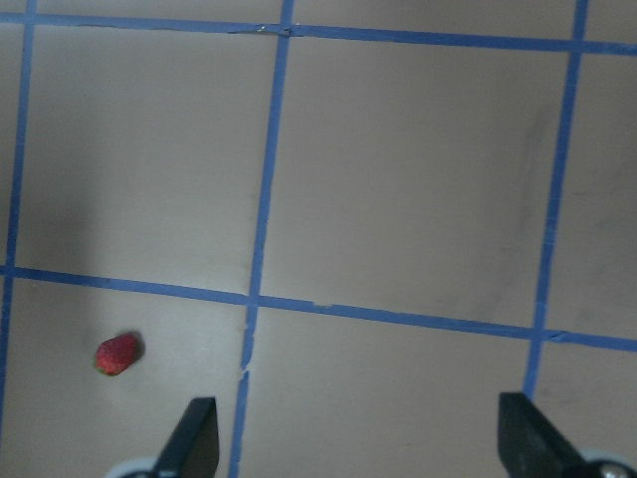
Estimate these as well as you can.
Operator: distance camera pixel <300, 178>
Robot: 0.40 m
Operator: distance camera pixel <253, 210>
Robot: 0.41 m
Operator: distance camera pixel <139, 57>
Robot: 0.42 m
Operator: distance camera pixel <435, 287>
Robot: 0.39 m
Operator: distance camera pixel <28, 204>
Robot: 0.43 m
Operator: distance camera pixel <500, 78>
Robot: 0.38 m
